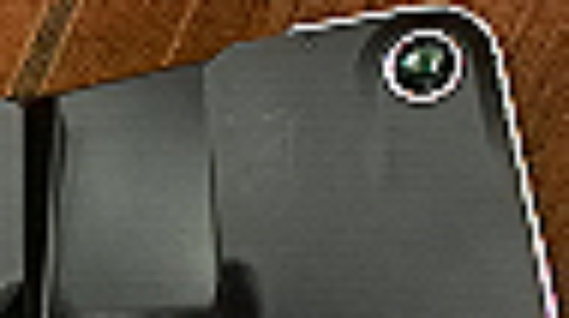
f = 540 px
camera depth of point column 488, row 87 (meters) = 0.417
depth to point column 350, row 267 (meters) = 0.413
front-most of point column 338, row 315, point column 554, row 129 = point column 338, row 315
